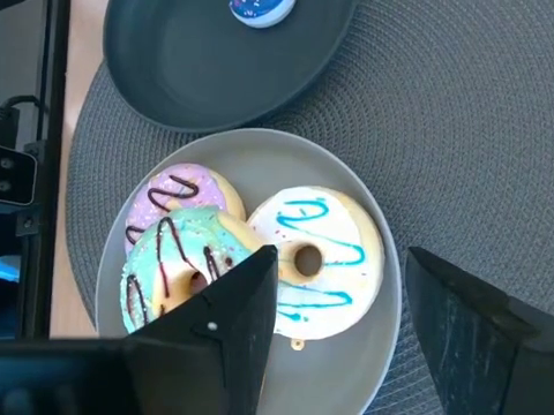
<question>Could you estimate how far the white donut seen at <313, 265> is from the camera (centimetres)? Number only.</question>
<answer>20.1</answer>
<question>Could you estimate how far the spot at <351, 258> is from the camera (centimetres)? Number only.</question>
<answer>18.7</answer>
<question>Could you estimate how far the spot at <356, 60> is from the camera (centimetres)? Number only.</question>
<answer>24.3</answer>
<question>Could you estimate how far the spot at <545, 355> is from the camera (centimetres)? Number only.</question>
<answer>5.1</answer>
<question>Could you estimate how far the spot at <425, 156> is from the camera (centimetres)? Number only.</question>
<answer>21.5</answer>
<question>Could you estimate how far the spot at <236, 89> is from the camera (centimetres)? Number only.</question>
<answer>26.7</answer>
